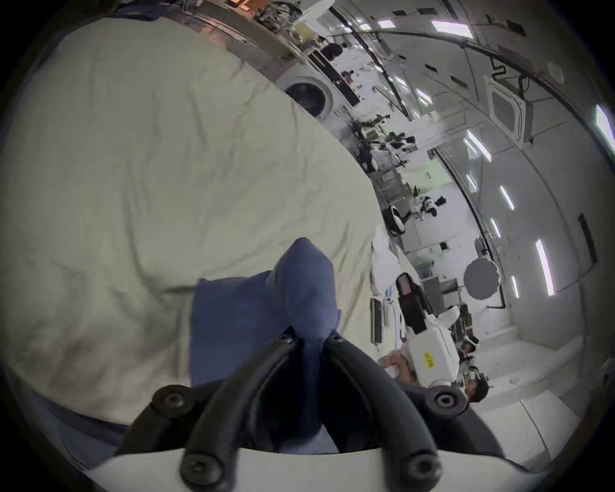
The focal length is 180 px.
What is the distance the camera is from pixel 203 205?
0.26 meters

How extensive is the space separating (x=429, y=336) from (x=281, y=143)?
1.896 ft

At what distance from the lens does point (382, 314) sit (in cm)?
64.9

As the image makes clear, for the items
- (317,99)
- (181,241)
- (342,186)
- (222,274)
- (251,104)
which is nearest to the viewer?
(181,241)

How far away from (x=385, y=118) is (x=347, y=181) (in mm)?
6563

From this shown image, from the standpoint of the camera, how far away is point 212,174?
0.915 feet

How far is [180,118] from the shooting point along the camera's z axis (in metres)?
0.23

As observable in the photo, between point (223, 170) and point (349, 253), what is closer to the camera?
point (223, 170)

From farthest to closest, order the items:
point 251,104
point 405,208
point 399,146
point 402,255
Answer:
point 405,208
point 399,146
point 402,255
point 251,104

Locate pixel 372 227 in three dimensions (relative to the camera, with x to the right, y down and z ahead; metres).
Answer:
(0.318, -0.092, 0.860)

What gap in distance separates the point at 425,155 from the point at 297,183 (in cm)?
753.1

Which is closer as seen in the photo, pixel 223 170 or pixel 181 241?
pixel 181 241

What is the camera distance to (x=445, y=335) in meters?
0.22

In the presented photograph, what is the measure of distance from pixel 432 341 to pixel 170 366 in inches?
14.52

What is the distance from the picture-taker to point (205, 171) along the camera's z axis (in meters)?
0.27

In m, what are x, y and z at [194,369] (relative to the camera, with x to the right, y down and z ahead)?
(-0.139, 0.151, 0.162)

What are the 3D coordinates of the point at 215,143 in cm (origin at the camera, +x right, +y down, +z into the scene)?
(-18.2, -20.4, 29.5)

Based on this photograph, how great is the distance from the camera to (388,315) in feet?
2.16

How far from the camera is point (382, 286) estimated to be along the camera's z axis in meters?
0.68

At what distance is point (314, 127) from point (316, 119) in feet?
0.47

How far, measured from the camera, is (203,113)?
0.28 m

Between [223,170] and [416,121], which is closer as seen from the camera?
[223,170]

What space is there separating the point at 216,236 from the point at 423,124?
747.4 cm
